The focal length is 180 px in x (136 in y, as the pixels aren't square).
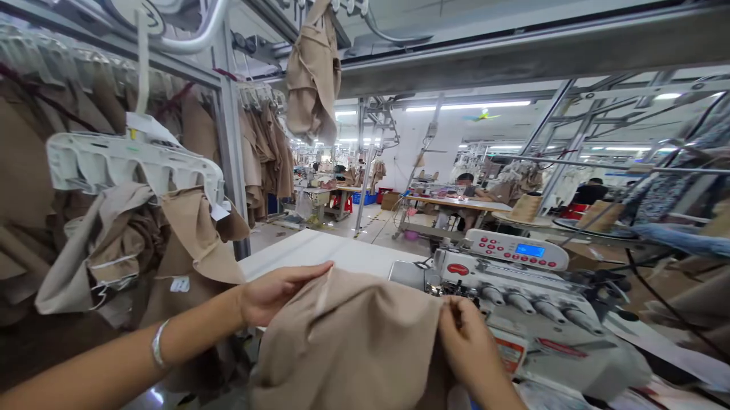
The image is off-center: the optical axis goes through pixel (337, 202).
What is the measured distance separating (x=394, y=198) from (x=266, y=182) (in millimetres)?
3467

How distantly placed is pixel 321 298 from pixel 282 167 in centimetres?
90.6

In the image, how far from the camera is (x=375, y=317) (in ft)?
0.594

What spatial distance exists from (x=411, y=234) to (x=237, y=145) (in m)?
2.690

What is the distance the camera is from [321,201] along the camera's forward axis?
7.677 ft

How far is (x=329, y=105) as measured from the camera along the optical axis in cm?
60.5

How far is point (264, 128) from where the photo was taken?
0.892 meters

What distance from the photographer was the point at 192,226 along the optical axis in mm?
296

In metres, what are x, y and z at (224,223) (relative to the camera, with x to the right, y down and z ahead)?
(-0.242, 0.060, 0.381)

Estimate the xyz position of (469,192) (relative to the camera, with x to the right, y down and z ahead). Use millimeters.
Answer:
(1716, -172, 2318)

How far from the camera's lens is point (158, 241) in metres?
0.357

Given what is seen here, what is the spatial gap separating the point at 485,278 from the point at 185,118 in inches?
39.42

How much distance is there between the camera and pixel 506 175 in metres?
2.202

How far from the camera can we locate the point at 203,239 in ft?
1.011

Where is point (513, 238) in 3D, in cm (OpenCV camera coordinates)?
(34.8, 9.6, 35.3)

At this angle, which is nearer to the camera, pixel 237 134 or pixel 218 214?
pixel 218 214

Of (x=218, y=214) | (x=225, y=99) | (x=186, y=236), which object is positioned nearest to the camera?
(x=186, y=236)

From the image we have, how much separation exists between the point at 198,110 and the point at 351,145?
5803 millimetres

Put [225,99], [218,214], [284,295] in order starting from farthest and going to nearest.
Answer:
[225,99] > [218,214] > [284,295]

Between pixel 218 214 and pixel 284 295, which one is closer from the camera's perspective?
pixel 284 295

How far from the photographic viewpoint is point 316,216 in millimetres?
2646

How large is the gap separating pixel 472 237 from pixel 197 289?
0.541 m
